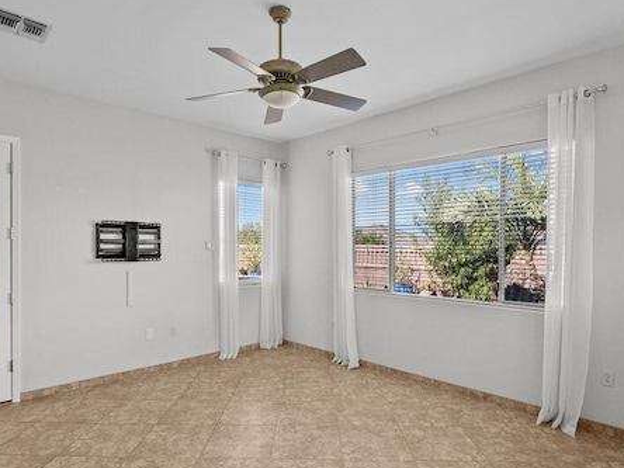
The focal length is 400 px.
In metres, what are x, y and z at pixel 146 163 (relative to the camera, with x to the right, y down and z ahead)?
(-1.89, -0.79, 4.58)

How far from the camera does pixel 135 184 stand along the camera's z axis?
4.47 m

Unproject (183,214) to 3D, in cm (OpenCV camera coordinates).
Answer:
(-157, -23, 487)

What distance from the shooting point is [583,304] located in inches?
123

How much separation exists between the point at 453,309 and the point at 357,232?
1.51m

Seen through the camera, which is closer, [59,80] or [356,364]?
[59,80]

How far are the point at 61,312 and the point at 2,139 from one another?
1.68m

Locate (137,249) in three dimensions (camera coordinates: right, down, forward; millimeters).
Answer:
(-1955, 181, 4416)

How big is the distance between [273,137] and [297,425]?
385 centimetres

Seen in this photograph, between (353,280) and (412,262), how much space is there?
0.80 m

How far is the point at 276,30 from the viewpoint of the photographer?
2921 mm

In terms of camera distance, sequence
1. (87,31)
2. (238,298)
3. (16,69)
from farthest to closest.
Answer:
(238,298), (16,69), (87,31)

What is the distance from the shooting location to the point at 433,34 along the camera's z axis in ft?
9.85

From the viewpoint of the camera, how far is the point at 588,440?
2.97 m

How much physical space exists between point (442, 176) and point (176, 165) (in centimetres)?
305

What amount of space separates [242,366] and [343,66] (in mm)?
3633

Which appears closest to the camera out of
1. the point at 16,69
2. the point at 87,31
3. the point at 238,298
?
the point at 87,31

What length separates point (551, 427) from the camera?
3159 mm

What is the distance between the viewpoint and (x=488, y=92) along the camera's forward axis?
3.86 metres

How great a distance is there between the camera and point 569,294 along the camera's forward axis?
318cm

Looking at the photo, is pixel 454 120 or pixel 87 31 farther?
pixel 454 120

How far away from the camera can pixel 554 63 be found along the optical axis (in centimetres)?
346

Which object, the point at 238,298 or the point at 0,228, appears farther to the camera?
the point at 238,298
